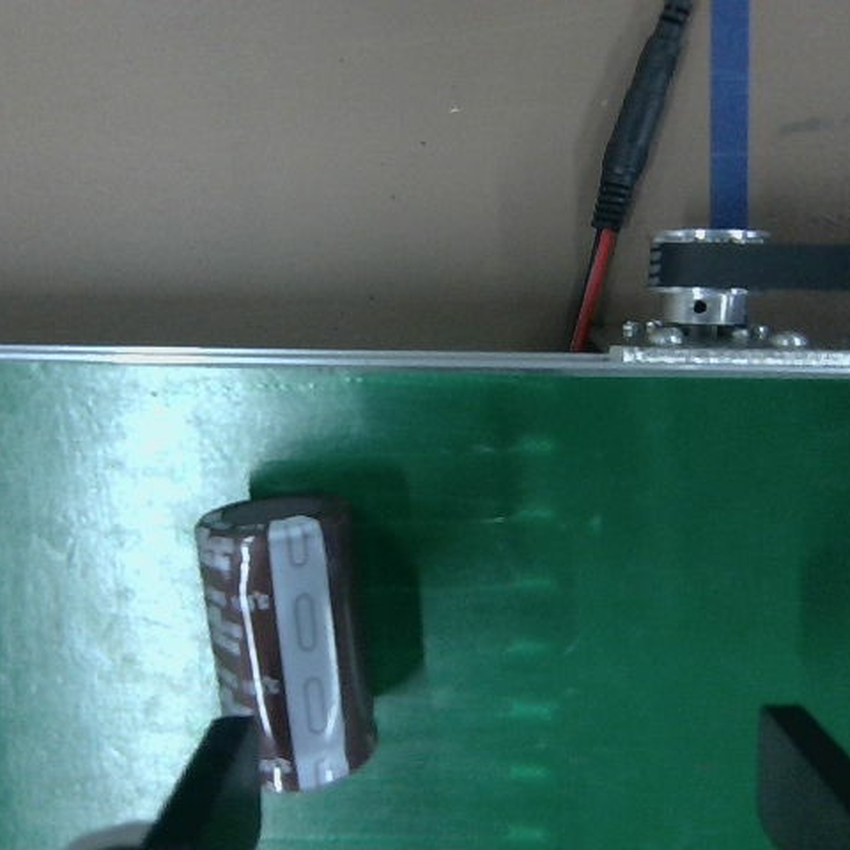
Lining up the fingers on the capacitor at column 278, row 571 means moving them 4.3 cm to the left and 3.1 cm up.
